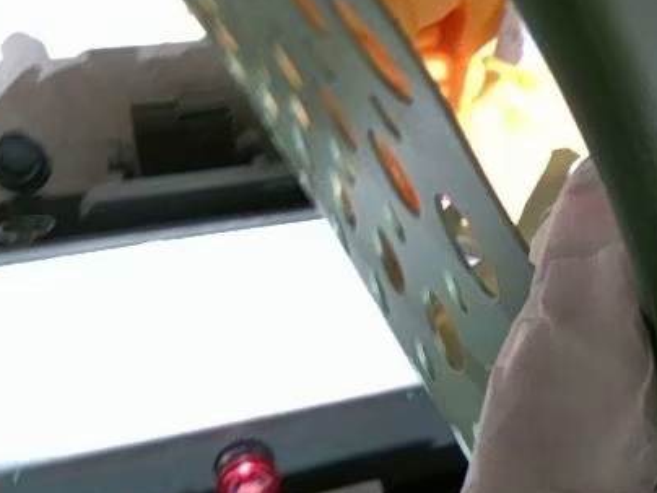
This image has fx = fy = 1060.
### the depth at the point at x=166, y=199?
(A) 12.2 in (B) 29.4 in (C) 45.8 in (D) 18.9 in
(D)

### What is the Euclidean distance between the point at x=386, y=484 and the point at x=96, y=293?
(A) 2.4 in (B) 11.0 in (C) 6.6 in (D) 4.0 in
(C)

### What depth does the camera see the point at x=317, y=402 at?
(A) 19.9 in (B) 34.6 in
(A)

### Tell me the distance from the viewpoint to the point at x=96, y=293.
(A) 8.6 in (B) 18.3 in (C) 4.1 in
(B)

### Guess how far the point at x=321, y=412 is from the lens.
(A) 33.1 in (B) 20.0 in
(B)

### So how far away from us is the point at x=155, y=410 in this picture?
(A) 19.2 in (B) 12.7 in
(A)

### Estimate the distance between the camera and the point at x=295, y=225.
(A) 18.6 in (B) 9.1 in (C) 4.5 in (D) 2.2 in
(A)

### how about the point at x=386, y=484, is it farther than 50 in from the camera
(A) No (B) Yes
(A)

